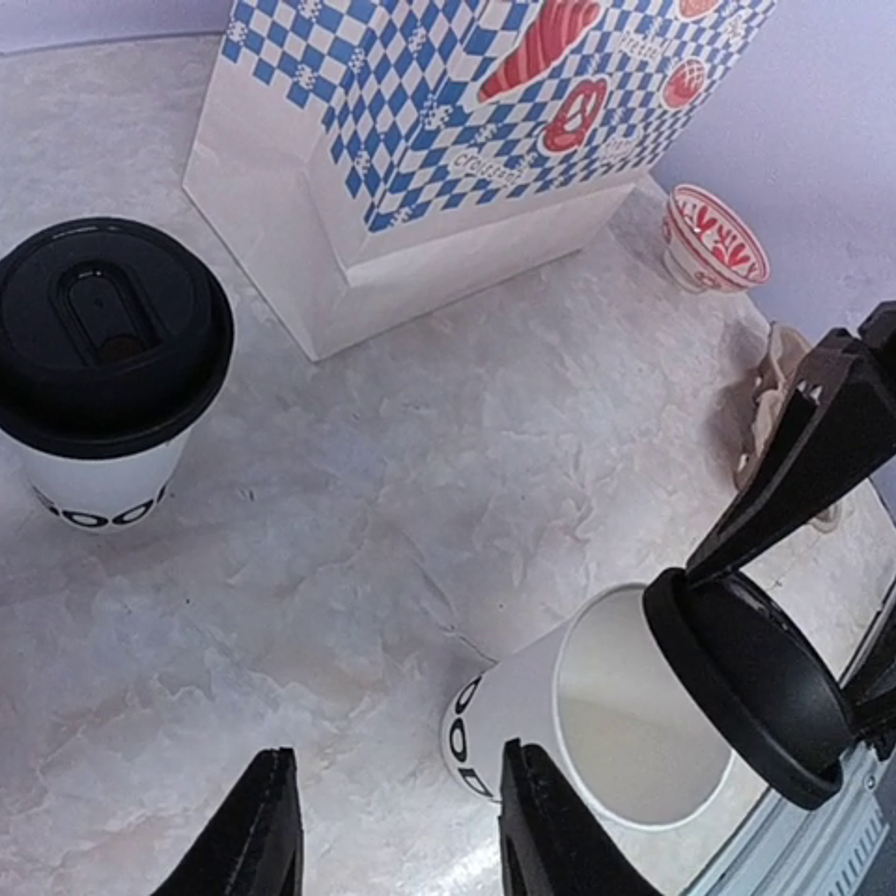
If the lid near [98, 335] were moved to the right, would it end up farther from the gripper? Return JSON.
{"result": false}
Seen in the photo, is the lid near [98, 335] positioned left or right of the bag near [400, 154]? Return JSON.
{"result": "left"}
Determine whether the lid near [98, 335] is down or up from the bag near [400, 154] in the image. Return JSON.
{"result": "down"}
